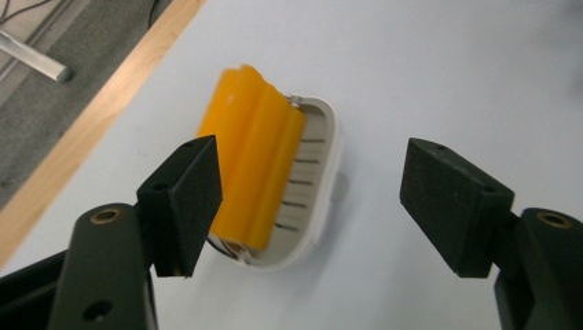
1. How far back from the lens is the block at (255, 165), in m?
approx. 0.21 m
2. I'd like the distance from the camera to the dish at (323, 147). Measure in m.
approx. 0.22 m
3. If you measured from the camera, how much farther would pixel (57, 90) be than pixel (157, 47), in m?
approx. 0.85 m
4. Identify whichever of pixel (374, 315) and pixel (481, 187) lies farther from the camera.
pixel (374, 315)
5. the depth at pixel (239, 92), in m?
approx. 0.20 m
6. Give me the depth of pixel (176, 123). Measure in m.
approx. 0.29 m
